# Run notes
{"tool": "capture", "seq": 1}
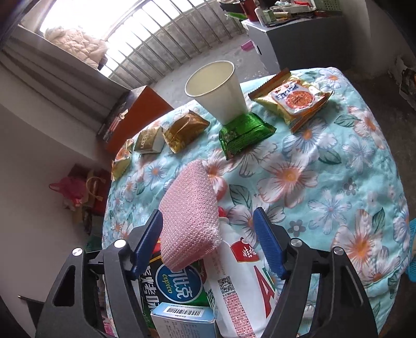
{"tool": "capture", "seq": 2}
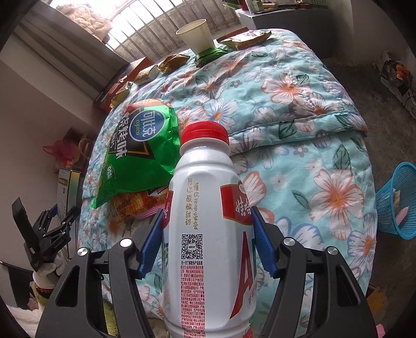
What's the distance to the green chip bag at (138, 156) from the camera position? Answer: That's 205 mm.
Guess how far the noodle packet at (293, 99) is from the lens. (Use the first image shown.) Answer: The noodle packet at (293, 99) sits about 180 mm away.
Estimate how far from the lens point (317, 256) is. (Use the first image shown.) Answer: It's 60 mm away.
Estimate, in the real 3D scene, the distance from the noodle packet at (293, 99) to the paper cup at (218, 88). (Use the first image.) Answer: Around 106 mm.
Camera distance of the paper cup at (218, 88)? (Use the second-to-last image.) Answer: Roughly 172 mm from the viewpoint.
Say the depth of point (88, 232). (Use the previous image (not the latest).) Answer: Maybe 1049 mm.
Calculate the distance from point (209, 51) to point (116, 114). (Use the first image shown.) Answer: Approximately 1392 mm.
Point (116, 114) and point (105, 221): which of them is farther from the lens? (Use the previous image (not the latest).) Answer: Point (116, 114), it's more distant.
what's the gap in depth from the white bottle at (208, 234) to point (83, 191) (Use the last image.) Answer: 265 mm farther.
